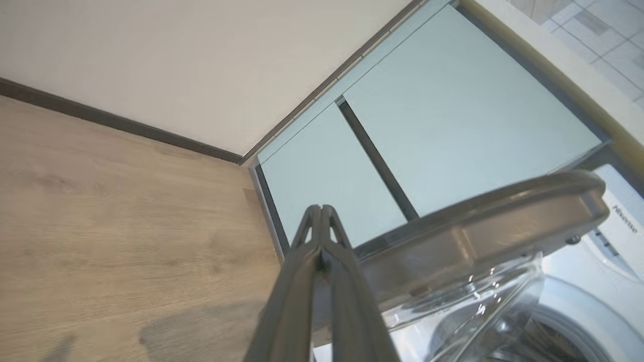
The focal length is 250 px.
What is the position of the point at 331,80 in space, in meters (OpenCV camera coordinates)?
(0.036, -0.322, 0.830)

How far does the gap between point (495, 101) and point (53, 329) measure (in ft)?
3.21

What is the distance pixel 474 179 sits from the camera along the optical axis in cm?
55.5

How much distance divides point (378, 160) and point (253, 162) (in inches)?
22.28

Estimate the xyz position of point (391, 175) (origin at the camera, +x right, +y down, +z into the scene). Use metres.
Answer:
(0.189, 0.000, 0.657)

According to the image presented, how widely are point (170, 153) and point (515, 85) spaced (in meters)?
0.99

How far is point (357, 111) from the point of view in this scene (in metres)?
0.77

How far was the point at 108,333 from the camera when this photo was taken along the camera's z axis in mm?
424

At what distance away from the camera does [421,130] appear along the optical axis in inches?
25.38

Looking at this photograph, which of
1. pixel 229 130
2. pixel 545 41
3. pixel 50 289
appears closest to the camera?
pixel 50 289

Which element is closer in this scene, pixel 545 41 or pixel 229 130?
pixel 545 41

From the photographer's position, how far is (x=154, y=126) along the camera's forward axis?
2.483 ft

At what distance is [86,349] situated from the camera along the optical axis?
38.7 centimetres

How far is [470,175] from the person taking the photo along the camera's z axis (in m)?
0.56

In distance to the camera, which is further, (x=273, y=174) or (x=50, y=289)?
(x=273, y=174)

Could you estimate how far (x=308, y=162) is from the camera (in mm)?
833

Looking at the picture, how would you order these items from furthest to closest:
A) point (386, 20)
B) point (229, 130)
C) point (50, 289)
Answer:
point (229, 130)
point (386, 20)
point (50, 289)

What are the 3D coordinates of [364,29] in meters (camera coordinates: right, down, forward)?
(0.135, -0.450, 0.747)

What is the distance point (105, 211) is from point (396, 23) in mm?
925

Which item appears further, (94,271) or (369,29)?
(369,29)

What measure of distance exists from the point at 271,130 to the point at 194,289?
588 millimetres

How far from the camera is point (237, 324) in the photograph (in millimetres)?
613

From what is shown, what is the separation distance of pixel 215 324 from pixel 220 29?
0.73 meters
